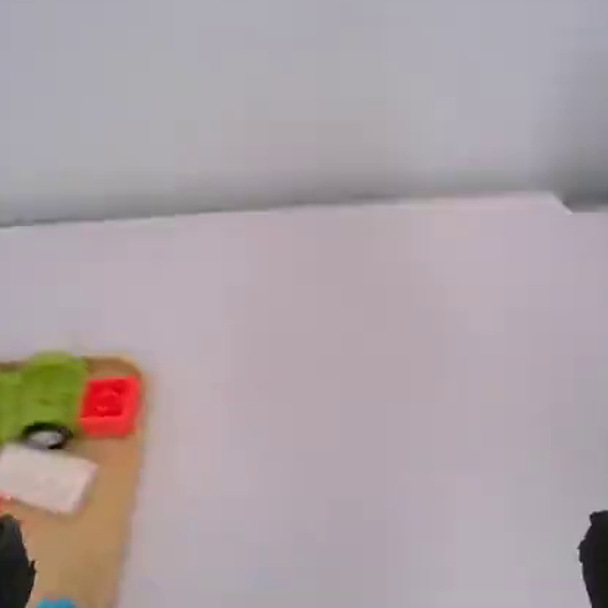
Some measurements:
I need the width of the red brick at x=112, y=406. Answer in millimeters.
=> 37 mm
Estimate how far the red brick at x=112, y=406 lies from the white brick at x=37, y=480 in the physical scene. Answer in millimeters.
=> 61 mm
